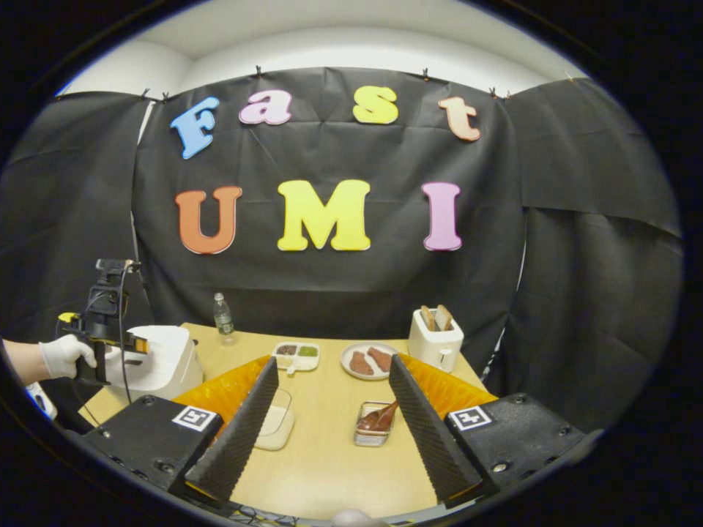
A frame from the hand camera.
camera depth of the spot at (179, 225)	783 mm.
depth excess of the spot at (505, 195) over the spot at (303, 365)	206 mm.
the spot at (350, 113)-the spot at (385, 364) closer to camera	The spot at (385, 364).
